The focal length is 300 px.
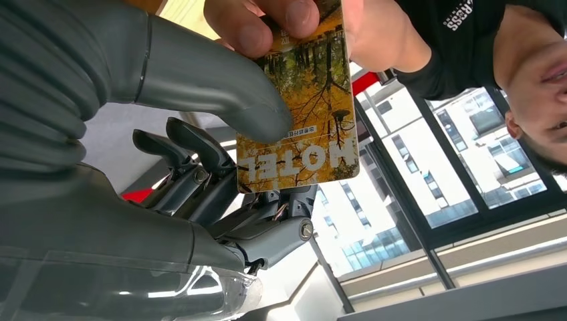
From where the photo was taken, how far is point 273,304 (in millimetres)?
3076

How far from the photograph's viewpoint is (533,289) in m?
2.58

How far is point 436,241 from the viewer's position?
3.03m

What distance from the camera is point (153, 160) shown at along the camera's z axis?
3.25 meters

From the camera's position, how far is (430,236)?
3062mm

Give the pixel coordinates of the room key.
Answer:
[305,100]

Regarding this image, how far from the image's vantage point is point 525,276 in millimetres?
2617

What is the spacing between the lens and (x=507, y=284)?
269.4cm

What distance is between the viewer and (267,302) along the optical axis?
10.138ft
